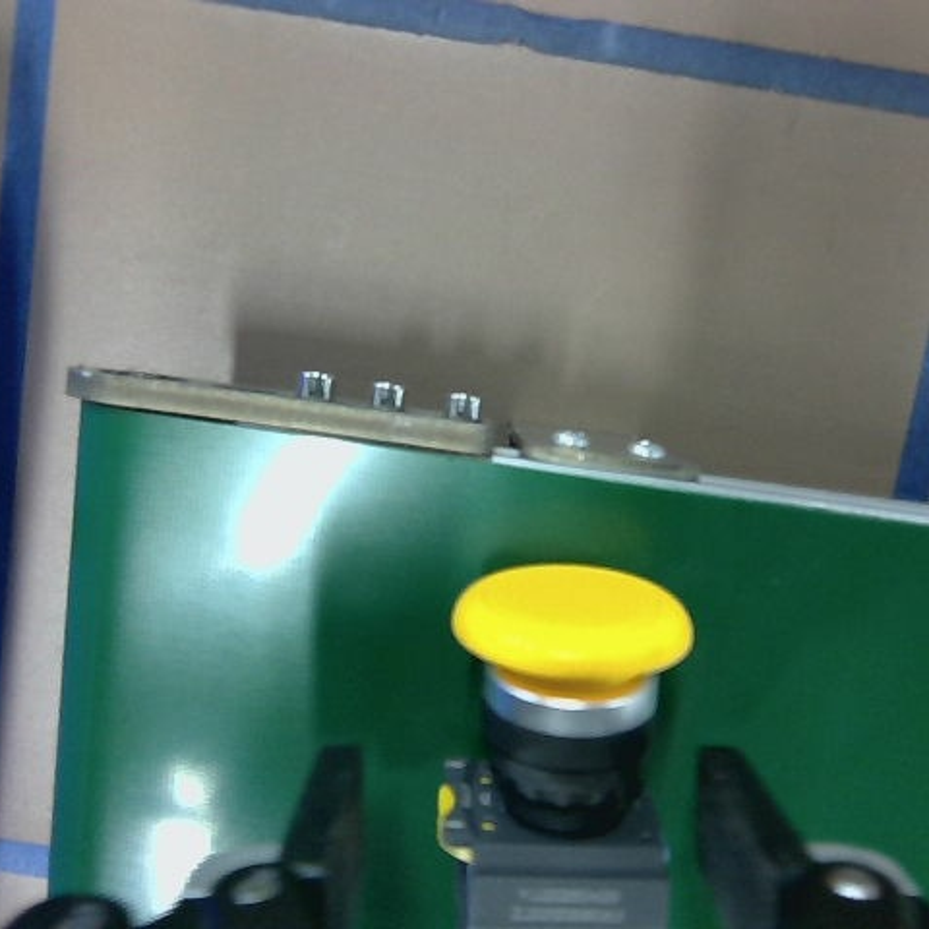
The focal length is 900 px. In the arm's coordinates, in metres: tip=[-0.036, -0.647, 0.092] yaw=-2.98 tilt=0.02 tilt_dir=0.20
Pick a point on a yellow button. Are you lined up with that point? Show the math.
Yellow button: at (568, 629)
Where the gripper would land: (539, 772)
Error right in the image ≈ 0.005 m
Error up in the image ≈ 0.028 m
Image right, in the arm's axes = (cos(yaw), sin(yaw)) = (cos(-2.98), sin(-2.98)) = (-0.987, -0.161)
Image up, in the arm's axes = (-sin(yaw), cos(yaw)) = (0.161, -0.987)
Move = error right × image right + error up × image up = 0.005 × (-0.987, -0.161) + 0.028 × (0.161, -0.987) = (0.000, -0.028) m
Target = tip + move = (-0.036, -0.647) + (0.000, -0.028) = (-0.036, -0.675) m
Distance to move = √(0.000² + (-0.028)²) = 0.028 m
Lined up (within 0.02 m)? 0.028 ≥ 0.02, so no
